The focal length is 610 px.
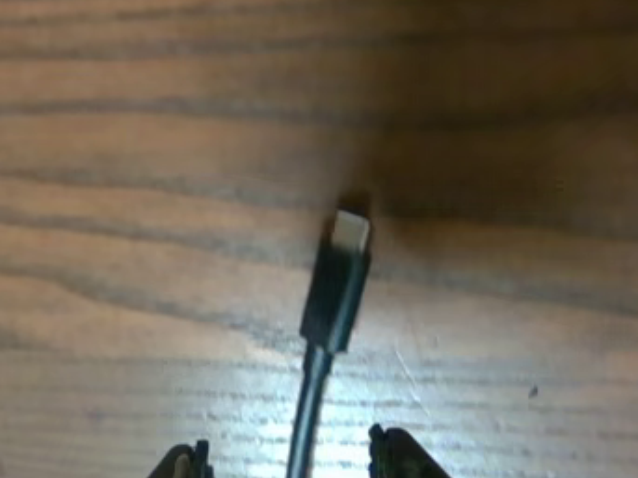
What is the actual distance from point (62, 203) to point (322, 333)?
7.0cm

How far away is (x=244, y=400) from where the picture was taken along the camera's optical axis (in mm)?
142

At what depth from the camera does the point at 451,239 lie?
12.8 centimetres

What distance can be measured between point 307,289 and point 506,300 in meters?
0.04

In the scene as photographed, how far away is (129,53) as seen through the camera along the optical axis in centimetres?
13.3

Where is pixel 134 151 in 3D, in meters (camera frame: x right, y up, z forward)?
(-0.042, 0.020, 0.137)

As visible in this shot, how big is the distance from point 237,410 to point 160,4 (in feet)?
0.31

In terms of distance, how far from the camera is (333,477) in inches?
5.57

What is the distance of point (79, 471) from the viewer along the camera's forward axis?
0.508 feet

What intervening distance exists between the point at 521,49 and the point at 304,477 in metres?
0.10

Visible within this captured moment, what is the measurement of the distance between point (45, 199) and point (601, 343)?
5.07 inches

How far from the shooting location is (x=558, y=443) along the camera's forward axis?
0.13 metres

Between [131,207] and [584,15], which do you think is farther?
[131,207]

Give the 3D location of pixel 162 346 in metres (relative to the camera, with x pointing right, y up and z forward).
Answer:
(-0.038, -0.026, 0.144)

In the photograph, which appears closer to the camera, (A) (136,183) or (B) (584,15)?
(B) (584,15)

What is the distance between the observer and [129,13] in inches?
5.19

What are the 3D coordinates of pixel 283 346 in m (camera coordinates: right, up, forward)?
(-0.008, -0.025, 0.138)

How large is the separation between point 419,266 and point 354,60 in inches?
1.76

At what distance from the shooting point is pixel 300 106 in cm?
12.9

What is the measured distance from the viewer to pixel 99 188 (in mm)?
140

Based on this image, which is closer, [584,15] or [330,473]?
[584,15]
